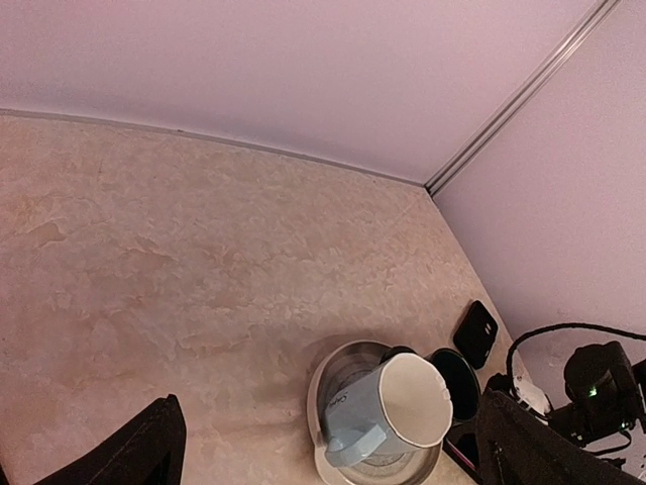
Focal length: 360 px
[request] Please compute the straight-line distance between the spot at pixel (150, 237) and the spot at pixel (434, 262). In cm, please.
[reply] 50.7
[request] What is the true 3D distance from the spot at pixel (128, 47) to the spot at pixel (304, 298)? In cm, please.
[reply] 40.3
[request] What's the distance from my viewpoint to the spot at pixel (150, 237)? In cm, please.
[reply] 36.1
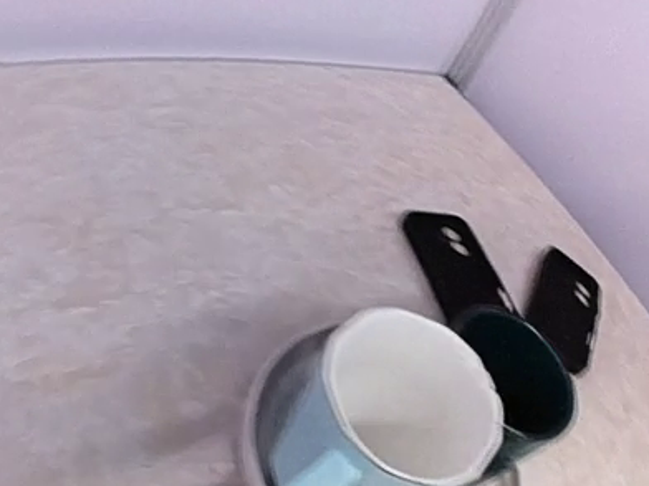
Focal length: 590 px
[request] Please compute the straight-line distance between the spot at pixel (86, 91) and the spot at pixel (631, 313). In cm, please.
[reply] 60.7
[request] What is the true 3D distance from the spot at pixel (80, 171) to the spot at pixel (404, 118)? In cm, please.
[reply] 39.4
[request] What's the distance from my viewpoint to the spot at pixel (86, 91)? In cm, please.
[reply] 48.3
